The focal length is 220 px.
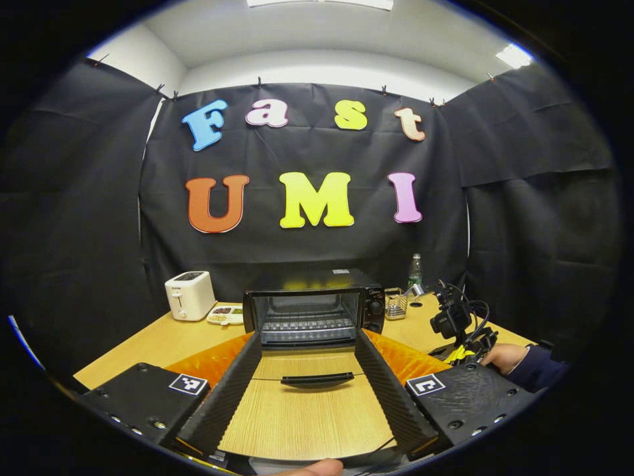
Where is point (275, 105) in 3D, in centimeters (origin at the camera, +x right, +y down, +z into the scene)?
(-24.3, -91.4, 103.4)

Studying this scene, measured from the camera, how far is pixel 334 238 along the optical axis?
103.9cm

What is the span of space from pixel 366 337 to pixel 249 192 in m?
1.020

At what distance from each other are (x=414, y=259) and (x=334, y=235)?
404mm

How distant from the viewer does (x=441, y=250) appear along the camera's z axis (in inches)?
43.01

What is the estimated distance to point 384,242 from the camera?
3.504 feet

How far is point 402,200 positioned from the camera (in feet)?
3.537

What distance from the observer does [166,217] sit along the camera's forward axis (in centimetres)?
90.3

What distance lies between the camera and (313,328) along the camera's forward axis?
0.539 metres

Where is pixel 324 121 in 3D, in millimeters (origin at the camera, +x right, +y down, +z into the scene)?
(47, -780, 1077)

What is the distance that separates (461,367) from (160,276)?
1.257 meters

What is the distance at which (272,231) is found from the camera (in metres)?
1.014

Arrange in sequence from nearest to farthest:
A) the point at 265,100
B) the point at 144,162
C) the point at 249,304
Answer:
the point at 249,304, the point at 144,162, the point at 265,100

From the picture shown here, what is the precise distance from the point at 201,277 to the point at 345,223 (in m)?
0.726

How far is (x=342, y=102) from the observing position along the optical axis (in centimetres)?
107.5

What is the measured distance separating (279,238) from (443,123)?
1.445 metres

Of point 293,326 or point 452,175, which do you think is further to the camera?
point 452,175

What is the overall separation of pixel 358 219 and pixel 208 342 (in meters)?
0.897

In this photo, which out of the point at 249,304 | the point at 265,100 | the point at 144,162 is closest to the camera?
the point at 249,304

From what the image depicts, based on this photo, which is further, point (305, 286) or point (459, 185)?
point (459, 185)

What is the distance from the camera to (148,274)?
2.849ft

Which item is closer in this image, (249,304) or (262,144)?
(249,304)

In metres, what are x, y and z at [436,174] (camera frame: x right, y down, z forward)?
(0.738, -0.448, 1.109)
